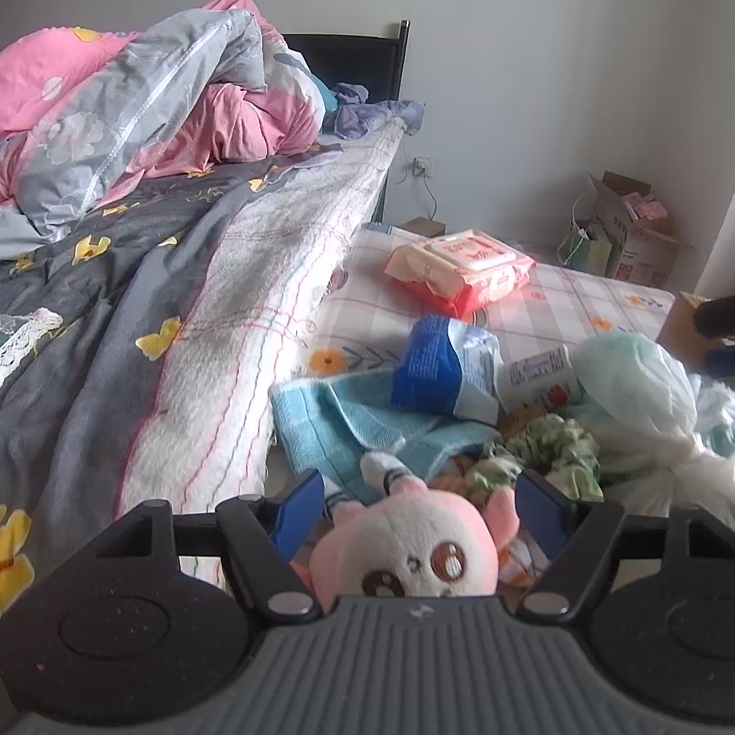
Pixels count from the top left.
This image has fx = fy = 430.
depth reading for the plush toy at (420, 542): 18.9 centimeters.
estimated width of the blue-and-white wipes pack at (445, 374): 7.4 centimeters.
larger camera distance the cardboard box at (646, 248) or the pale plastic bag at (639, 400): The cardboard box.
